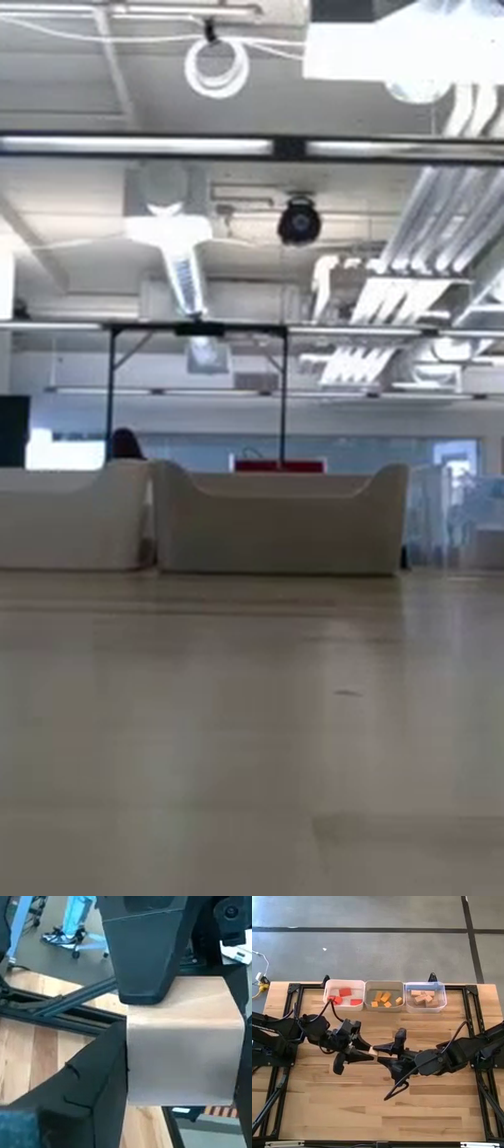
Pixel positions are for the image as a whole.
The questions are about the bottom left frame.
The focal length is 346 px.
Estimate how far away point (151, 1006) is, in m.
0.100
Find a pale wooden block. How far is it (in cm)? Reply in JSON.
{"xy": [184, 1046], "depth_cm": 9.3}
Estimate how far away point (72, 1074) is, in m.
0.070
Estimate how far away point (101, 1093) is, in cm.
6.6
